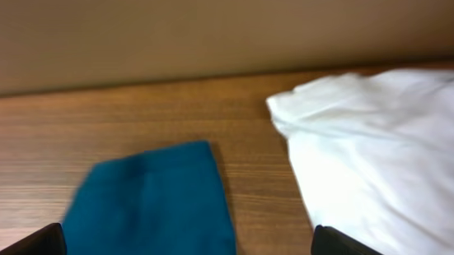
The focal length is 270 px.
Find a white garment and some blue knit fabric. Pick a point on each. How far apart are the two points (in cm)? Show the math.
White garment: pixel (370, 127), depth: about 22.5 cm
Blue knit fabric: pixel (148, 229), depth: about 23.2 cm
Offset in the image plane: about 20.9 cm
Depth offset = 23.2 - 22.5 = 0.7 cm
Total distance = sqrt(offset in the image plane^2 + depth offset^2) = sqrt(20.9^2 + 0.7^2) = 20.9 cm
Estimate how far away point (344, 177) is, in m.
0.221
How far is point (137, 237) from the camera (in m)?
0.230
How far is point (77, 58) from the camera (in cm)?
23.9
